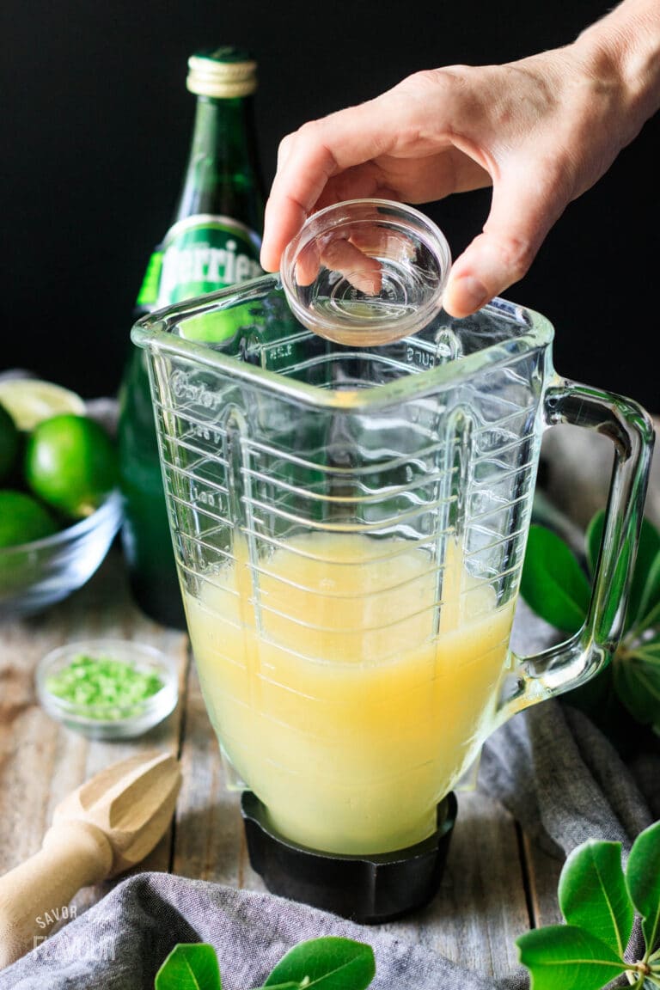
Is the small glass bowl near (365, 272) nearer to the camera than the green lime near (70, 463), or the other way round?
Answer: the small glass bowl
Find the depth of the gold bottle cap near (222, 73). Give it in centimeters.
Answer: Roughly 88.1 centimeters from the viewpoint.
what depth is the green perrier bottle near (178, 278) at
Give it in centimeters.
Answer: It's about 92.1 centimeters away.
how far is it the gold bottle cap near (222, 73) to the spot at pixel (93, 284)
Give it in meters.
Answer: roughly 0.304 meters
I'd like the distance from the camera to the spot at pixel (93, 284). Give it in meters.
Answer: About 1.160 meters.
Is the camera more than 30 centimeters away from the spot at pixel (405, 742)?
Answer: Yes
